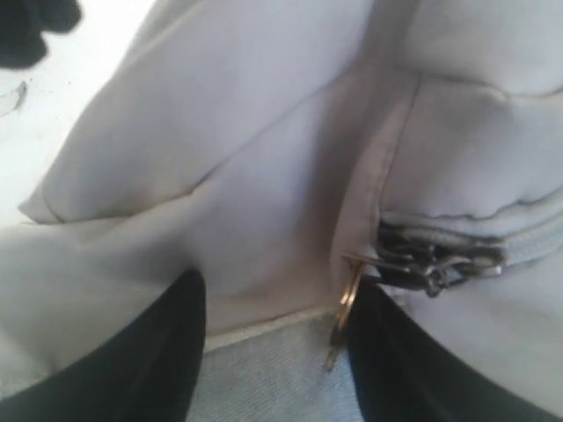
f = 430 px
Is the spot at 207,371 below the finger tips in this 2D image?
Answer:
yes
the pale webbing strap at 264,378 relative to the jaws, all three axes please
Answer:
0.4 cm left, 1.0 cm down and 1.6 cm back
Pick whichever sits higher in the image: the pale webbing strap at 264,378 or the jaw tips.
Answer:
the jaw tips
